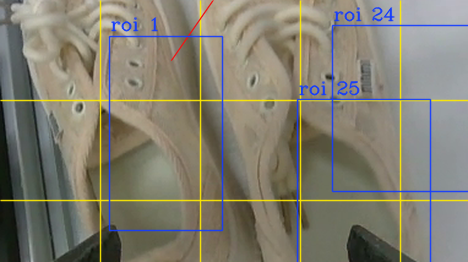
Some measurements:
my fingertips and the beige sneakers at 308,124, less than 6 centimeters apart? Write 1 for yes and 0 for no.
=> 0
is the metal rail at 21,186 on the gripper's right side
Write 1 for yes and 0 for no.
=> 0
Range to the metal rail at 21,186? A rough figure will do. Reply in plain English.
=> In camera coordinates, the metal rail at 21,186 has a depth of 31 centimeters.
